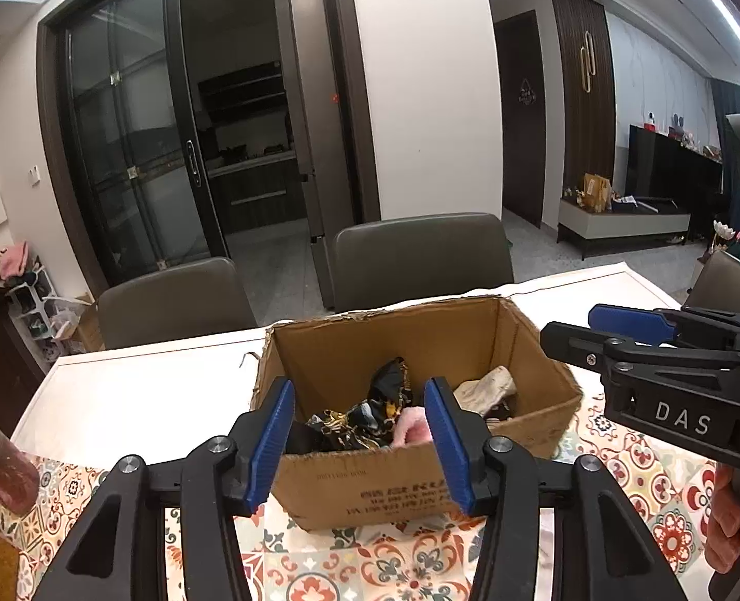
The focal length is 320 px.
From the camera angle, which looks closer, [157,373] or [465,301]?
[465,301]

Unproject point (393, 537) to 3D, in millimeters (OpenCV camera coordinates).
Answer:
(24, 223, 239)

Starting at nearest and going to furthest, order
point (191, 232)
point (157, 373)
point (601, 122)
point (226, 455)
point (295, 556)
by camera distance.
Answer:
point (226, 455)
point (295, 556)
point (157, 373)
point (191, 232)
point (601, 122)

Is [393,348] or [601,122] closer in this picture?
[393,348]

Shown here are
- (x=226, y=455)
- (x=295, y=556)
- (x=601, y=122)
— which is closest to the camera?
(x=226, y=455)

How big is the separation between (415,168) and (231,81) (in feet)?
8.410

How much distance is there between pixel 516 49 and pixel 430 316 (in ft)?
10.654

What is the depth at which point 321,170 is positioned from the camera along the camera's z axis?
139.2 centimetres

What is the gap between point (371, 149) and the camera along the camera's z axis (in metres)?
1.170

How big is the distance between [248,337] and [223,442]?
480mm

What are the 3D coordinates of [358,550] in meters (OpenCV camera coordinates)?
(-0.009, 0.233, 0.230)

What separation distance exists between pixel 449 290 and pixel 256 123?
3.247 m

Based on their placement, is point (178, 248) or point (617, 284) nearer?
point (617, 284)

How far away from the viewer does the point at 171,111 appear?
0.997 m

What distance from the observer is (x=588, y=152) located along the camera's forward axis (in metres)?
1.982

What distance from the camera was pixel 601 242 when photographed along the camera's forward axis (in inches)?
80.78

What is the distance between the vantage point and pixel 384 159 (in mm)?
1199

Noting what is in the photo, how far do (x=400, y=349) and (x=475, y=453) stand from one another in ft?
0.777

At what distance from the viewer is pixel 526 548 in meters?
0.044

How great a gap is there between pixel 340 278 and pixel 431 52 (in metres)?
1.062

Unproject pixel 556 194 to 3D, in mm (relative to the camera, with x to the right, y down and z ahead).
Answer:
(1598, -908, 2282)

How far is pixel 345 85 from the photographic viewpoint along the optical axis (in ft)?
3.451

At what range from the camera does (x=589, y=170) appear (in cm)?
206.5
